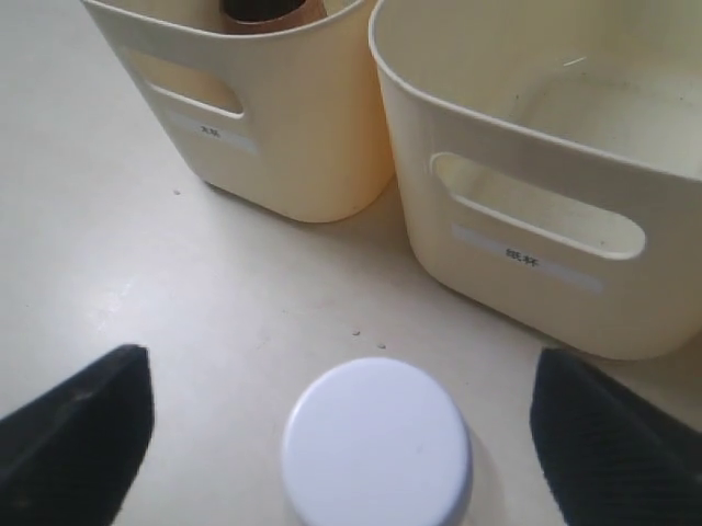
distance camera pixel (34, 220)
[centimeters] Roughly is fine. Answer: 38 cm
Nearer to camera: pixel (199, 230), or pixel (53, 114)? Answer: pixel (199, 230)
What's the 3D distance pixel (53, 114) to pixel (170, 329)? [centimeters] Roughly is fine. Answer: 25 cm
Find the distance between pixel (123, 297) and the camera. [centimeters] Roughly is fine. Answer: 33 cm
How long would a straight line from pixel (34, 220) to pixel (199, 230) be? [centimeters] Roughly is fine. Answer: 12 cm
